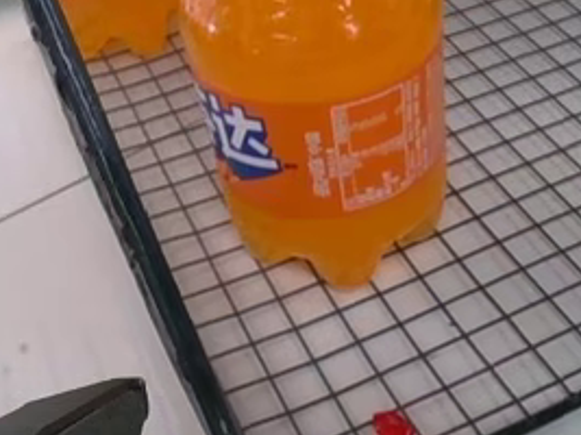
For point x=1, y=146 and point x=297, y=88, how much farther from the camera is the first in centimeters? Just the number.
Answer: 11.3
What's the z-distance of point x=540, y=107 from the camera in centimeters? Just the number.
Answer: 28.3
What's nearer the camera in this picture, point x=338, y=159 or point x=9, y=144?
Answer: point x=338, y=159
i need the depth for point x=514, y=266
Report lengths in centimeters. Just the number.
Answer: 23.6
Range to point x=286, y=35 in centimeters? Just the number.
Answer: 18.8
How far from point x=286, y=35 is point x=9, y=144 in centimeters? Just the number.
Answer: 15.2
